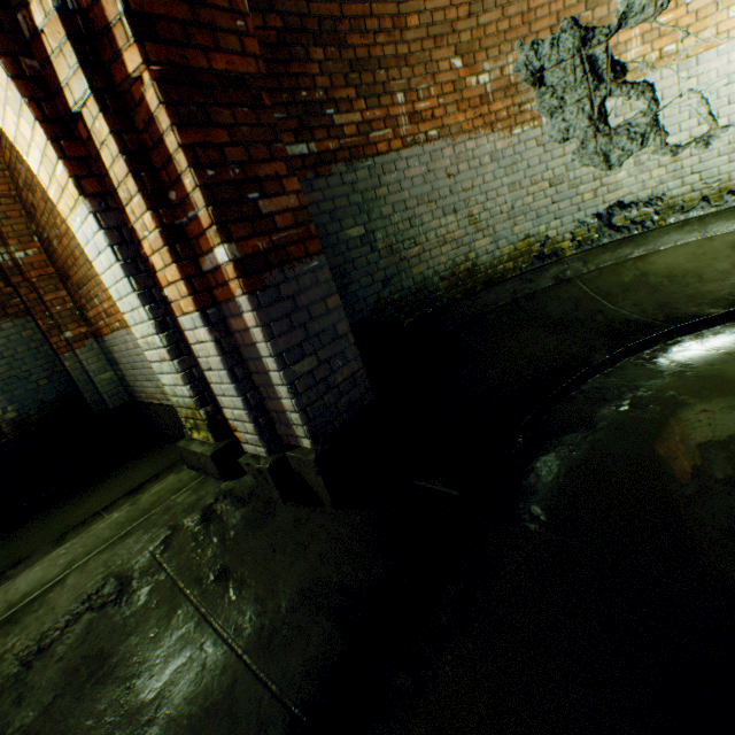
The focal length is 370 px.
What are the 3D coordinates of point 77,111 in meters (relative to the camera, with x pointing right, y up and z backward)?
(-1.49, 1.32, -1.89)

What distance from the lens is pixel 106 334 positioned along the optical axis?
16.8 ft

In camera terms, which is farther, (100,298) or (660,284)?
(100,298)

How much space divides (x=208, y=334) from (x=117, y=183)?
0.93 meters

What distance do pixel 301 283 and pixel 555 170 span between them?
3651mm

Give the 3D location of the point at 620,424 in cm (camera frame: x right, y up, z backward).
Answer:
(170, -38, -247)

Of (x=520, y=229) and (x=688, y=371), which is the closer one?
(x=688, y=371)

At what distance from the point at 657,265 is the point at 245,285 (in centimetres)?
452

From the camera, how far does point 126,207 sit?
207 centimetres

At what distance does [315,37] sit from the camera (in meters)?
2.96

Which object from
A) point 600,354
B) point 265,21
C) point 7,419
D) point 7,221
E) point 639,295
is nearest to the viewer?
point 265,21

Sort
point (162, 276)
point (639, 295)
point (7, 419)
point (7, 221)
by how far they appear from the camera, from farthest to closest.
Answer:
point (7, 419) > point (7, 221) > point (639, 295) > point (162, 276)

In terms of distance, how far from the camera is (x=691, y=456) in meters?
2.04

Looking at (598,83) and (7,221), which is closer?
(598,83)

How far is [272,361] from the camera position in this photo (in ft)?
7.03

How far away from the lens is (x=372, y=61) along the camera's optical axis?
3.30 meters

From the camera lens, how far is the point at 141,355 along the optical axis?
14.9ft

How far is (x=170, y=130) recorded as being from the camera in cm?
178

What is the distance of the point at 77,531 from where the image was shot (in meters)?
3.31

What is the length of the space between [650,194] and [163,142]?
4.97 m

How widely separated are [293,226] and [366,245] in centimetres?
140

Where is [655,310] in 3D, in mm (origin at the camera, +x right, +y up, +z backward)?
(2818, 557, -3600)

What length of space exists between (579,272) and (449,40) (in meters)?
2.84
